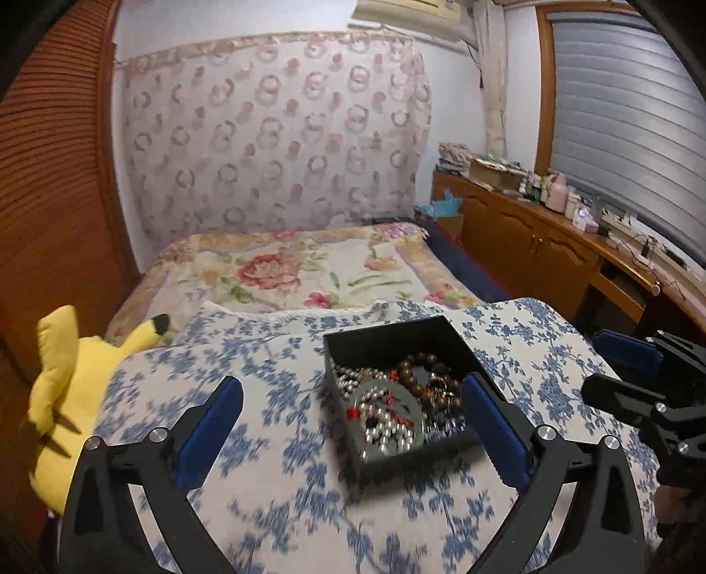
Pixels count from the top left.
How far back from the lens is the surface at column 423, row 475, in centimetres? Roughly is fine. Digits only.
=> 19
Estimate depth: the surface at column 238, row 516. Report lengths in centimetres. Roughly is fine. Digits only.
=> 15
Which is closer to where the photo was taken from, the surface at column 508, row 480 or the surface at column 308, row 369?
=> surface at column 508, row 480
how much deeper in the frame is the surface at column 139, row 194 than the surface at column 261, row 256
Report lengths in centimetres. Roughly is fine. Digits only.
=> 32
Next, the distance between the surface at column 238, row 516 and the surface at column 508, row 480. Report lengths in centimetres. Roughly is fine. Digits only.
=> 20
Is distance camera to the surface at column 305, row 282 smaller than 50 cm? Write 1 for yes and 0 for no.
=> 0
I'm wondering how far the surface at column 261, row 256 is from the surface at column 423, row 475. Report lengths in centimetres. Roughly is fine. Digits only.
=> 109
